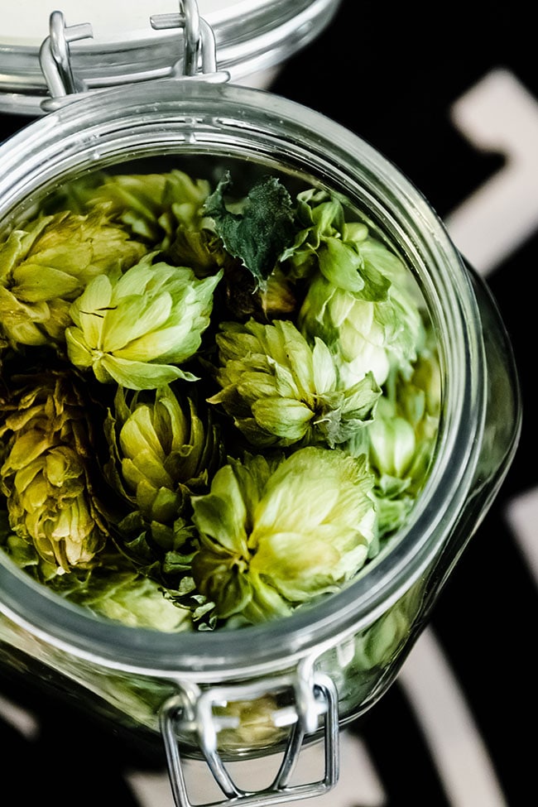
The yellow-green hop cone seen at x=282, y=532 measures 1.1 inches across.
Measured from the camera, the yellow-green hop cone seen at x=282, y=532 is 8.6 inches away.
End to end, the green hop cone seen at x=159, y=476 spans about 1.4 inches.
